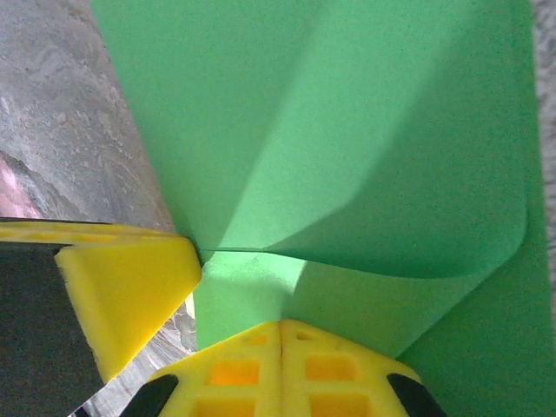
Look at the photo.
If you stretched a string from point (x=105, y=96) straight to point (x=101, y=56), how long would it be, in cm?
The distance is about 1.3 cm.
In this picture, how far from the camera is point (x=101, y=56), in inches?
It's 4.3 in away.
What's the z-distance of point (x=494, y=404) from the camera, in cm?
Depth: 6.2 cm.
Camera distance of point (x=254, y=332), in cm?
Looks like 8.3 cm.
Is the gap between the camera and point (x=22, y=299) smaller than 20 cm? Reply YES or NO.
YES
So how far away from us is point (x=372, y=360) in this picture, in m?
Its depth is about 0.068 m.
